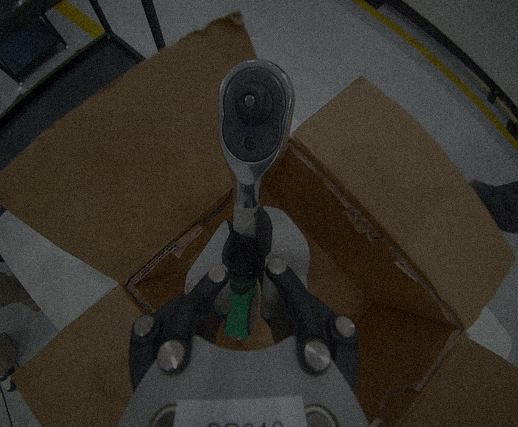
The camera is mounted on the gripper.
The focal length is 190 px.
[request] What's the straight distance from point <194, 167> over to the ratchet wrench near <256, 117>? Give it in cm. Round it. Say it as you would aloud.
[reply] Twelve centimetres.
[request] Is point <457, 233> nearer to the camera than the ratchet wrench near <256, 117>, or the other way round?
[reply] The ratchet wrench near <256, 117>.
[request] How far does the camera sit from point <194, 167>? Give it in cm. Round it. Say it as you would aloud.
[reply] Nineteen centimetres.
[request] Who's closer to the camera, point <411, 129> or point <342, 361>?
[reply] Point <342, 361>.
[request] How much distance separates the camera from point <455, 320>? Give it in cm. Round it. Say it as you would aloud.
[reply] Twenty centimetres.
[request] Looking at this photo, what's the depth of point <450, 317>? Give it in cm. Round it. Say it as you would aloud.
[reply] Twenty centimetres.
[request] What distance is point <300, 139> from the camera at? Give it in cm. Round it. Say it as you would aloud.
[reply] Twenty-two centimetres.
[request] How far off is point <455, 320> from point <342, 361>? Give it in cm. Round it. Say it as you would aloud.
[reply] Twenty-five centimetres.
